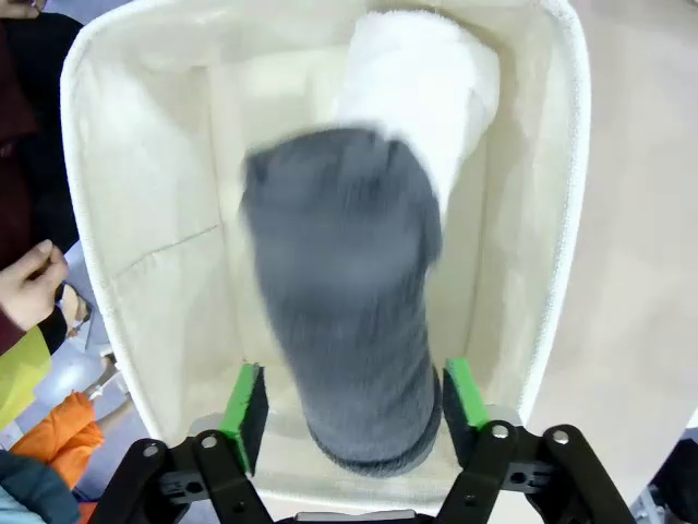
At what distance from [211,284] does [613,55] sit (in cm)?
34.2

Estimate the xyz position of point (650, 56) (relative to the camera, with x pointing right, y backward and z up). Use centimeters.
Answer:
(22.3, -19.7, 15.6)

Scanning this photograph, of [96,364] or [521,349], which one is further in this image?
[96,364]

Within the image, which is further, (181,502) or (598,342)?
(598,342)

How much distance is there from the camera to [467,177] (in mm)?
258

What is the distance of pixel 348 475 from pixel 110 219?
0.703 feet

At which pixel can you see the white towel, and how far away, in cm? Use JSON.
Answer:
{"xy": [420, 88], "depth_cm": 14.8}

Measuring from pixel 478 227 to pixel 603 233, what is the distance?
0.105 m

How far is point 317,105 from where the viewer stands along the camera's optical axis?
9.85 inches

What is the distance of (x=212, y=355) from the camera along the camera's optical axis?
0.962 ft

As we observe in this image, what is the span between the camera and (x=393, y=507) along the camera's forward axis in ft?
0.707

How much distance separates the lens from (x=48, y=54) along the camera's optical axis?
32.8 centimetres

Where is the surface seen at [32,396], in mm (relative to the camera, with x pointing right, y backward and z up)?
(-1242, -1150, -506)

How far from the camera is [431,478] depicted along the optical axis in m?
0.232

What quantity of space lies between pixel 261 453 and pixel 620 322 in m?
0.312

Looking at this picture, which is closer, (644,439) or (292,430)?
(292,430)

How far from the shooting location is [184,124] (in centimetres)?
23.3

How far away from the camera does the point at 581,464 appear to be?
3.14 inches
